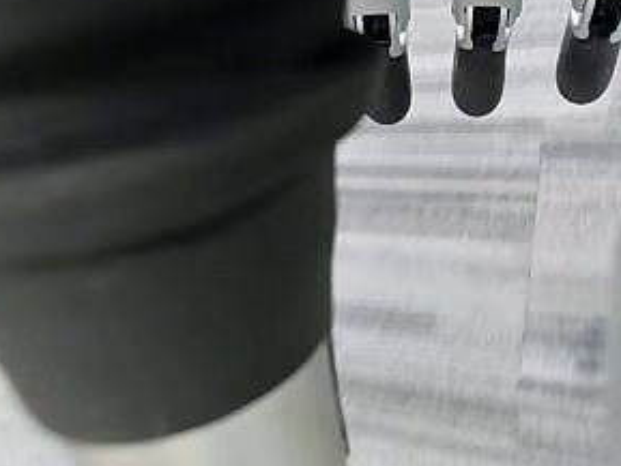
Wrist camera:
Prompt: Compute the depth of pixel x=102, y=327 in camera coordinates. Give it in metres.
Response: 0.064 m

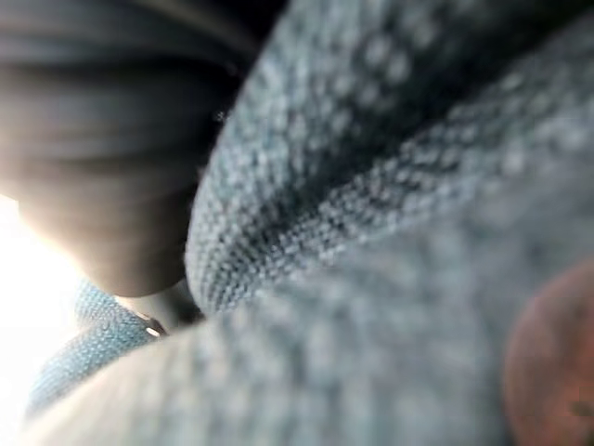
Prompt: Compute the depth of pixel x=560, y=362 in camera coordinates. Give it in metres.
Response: 0.045 m

